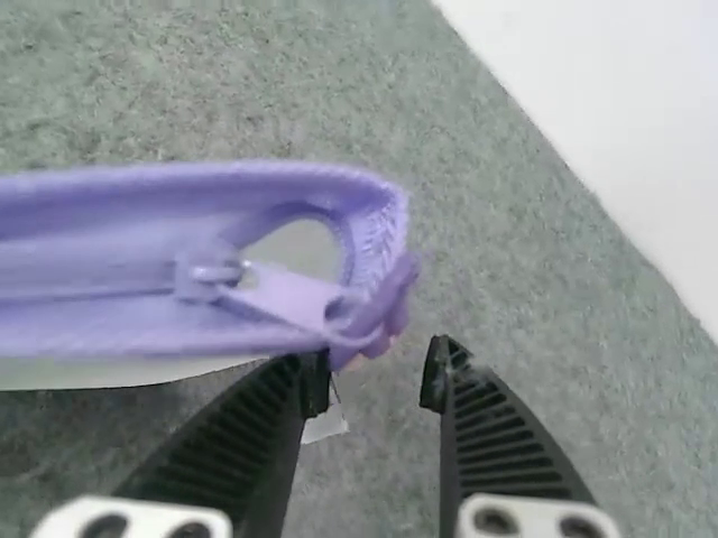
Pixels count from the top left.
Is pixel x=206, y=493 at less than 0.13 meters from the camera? yes
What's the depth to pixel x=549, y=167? Roughly 44.2 centimeters.
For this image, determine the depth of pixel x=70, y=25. Around 30.0 centimeters.
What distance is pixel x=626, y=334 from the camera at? The depth is 40.9 centimeters.
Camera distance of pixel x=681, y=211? Pixel x=681, y=211 sits about 41.4 centimeters away.
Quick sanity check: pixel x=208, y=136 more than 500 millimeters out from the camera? no
